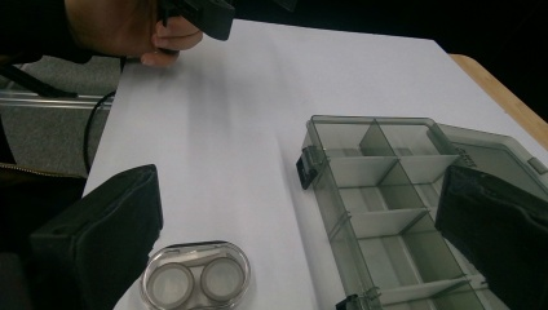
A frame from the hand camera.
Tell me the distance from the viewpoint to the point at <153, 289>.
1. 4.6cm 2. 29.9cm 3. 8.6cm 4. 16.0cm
4. 16.0cm
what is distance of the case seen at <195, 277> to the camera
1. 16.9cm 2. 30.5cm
1. 16.9cm
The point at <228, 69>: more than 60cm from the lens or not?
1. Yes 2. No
2. No
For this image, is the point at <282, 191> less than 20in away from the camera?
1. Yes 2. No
1. Yes
